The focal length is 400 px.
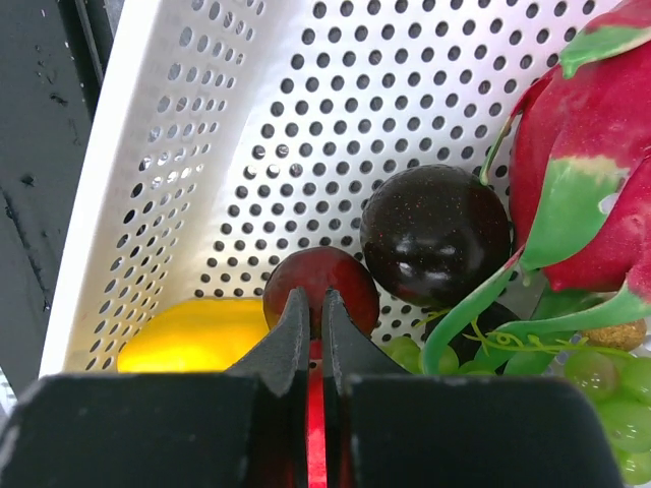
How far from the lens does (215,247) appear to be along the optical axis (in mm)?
229

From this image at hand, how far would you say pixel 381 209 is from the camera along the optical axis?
6.82 inches

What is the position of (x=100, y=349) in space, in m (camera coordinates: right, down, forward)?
(-0.105, 0.049, 0.186)

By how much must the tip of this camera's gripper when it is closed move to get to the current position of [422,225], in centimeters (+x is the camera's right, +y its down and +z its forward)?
(4.2, -2.9, 1.3)

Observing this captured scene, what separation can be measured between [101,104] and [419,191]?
12.0 cm

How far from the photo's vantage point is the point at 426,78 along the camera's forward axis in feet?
0.617

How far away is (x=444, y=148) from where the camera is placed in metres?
0.204

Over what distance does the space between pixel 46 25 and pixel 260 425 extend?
0.231 metres

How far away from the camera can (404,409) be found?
0.105 ft

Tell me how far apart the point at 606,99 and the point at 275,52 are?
0.135 meters

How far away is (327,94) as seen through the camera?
7.56 inches

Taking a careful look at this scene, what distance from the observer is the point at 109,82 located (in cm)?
11.5

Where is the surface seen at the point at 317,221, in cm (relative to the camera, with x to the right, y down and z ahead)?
(-0.3, -1.3, 21.9)

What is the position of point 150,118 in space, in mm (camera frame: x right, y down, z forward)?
(-58, -42, 132)

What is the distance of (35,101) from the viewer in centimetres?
20.1

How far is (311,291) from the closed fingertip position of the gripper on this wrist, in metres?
0.012

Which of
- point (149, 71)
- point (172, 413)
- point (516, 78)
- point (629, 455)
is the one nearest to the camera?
point (172, 413)

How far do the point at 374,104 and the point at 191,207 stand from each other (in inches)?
4.26

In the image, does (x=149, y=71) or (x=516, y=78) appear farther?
(x=516, y=78)

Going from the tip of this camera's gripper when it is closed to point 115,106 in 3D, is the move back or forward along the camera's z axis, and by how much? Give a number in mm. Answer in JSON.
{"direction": "back", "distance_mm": 31}

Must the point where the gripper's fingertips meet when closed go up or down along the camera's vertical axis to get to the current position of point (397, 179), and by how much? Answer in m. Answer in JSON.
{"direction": "up", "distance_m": 0.050}

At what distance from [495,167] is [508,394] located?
19.4 cm

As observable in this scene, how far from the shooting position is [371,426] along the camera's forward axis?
0.031 m

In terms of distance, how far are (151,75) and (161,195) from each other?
2.42 inches

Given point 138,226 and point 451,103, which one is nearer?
point 138,226

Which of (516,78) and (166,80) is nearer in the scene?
(166,80)

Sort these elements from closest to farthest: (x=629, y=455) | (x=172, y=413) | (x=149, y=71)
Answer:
1. (x=172, y=413)
2. (x=149, y=71)
3. (x=629, y=455)
